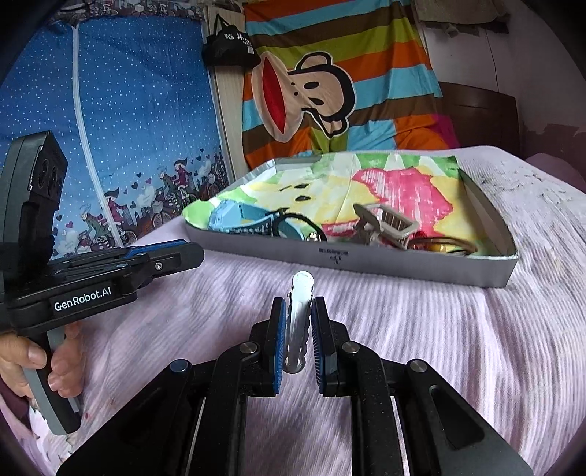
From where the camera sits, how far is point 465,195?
245 millimetres

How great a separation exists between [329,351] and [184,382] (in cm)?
4.9

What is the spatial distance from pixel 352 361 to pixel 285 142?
4.257 ft

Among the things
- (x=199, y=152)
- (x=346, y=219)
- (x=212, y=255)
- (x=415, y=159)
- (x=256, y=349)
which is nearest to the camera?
(x=256, y=349)

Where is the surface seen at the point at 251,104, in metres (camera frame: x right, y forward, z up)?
(-0.274, 1.215, 0.915)

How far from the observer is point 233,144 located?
1.256 metres

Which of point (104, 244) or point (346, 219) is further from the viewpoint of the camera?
point (104, 244)

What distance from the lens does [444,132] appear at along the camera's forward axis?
969mm

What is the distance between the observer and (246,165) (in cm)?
138.0

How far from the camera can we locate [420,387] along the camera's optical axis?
50 millimetres

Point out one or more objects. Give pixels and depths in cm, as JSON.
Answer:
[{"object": "hair clip", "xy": [299, 322], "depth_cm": 10.5}]

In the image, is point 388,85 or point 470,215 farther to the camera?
point 388,85

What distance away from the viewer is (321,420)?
9.4cm

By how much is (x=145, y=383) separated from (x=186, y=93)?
117.0 centimetres

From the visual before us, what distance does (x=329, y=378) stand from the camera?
62 millimetres

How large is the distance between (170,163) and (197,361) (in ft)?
3.122

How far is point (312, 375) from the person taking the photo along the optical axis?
0.117 metres

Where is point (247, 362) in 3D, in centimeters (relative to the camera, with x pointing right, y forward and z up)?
(-1.6, 6.8, -3.9)
